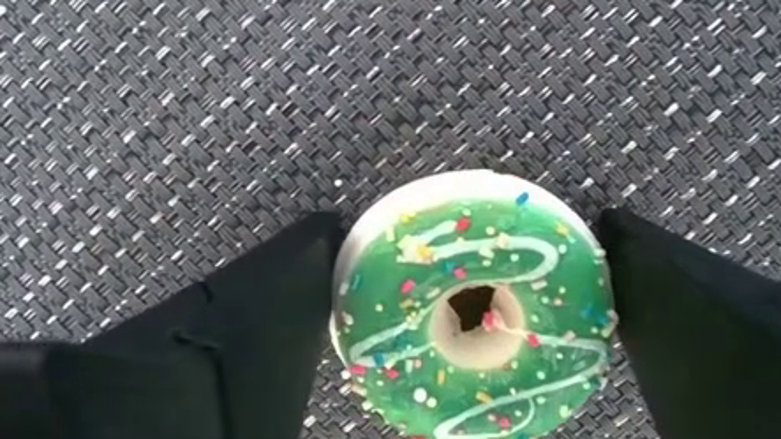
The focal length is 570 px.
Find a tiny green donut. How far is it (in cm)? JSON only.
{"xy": [473, 327], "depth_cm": 9.7}
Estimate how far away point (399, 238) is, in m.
0.089
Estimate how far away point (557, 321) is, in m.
0.090
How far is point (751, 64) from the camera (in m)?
0.100
